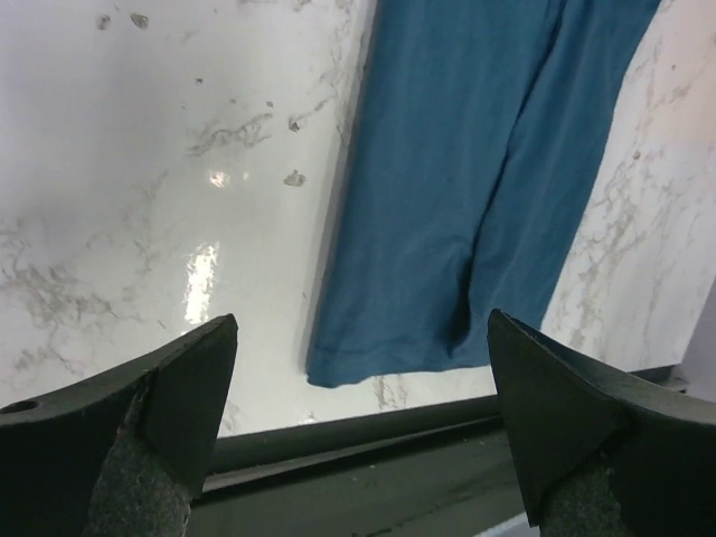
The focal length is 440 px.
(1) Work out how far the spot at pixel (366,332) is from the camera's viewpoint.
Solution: That's 25.2 centimeters.
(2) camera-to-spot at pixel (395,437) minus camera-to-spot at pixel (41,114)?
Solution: Roughly 16.5 centimeters farther from the camera.
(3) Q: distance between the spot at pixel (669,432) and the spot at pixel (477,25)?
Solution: My estimate is 23.6 centimeters.
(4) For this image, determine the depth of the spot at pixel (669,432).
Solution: Estimated at 6.1 centimeters.
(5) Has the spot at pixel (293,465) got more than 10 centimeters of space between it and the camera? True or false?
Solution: True.
